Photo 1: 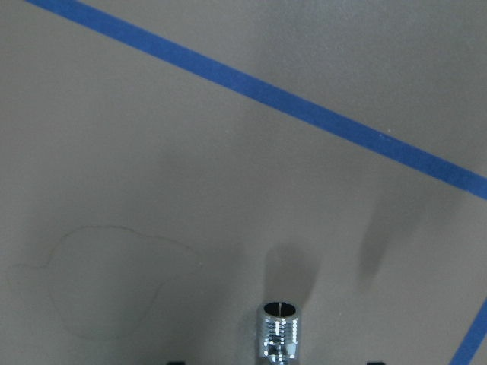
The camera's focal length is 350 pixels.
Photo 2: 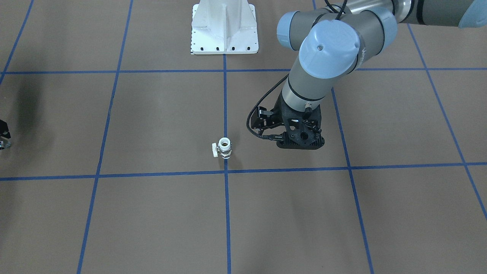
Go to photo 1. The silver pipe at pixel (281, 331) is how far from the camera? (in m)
It's 0.156 m away.
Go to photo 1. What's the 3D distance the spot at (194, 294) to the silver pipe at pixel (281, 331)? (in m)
Just about 0.058 m.
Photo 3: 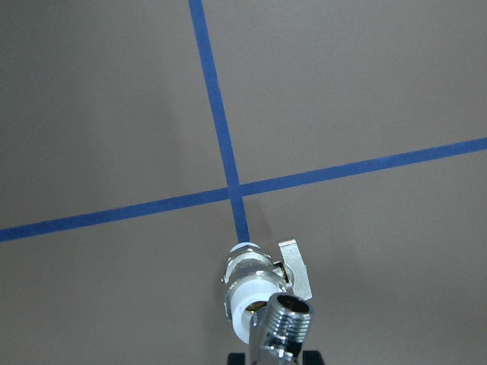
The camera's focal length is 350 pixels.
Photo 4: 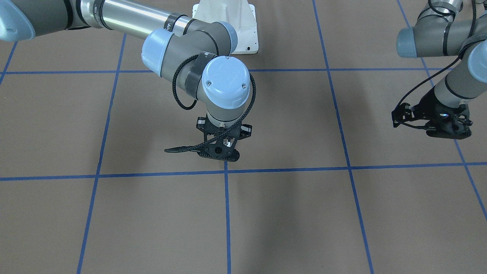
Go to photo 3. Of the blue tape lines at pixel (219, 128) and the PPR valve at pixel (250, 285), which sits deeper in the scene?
The blue tape lines, I'd say.
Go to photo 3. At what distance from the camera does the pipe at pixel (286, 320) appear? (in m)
0.154 m.
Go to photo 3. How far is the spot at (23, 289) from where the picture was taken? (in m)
Around 0.296 m.
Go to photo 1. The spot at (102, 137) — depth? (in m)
0.182 m or so.
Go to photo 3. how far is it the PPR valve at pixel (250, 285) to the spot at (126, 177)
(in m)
0.141 m or so.
